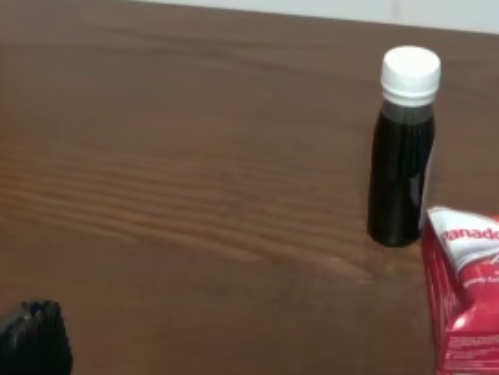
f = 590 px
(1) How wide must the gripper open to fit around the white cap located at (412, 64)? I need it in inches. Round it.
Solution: 1 inch
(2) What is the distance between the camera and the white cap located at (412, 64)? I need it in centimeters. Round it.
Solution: 30 centimeters
